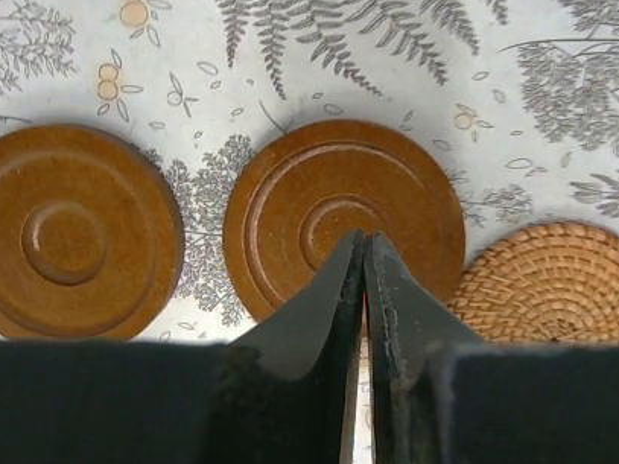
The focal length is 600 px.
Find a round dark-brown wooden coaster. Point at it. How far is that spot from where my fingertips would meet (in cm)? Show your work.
Where the fingertips would meet: pixel (364, 247), depth ≈ 14.9 cm
Round dark-brown wooden coaster: pixel (336, 177), depth ≈ 26.4 cm
Ahead = object depth - fingertip depth = 26.4 - 14.9 = 11.5 cm
Right of the fingertips ≈ -1.3 cm
Down from the fingertips ≈ -1.7 cm
Total distance = sqrt(ahead^2 + right^2 + down^2) = sqrt(11.5^2 + (-1.3)^2 + (-1.7)^2) = 11.7 cm
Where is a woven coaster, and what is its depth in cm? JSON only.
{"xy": [566, 280], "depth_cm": 27.0}
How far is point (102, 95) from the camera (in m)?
0.272
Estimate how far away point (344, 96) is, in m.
0.268
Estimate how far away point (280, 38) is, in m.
0.266
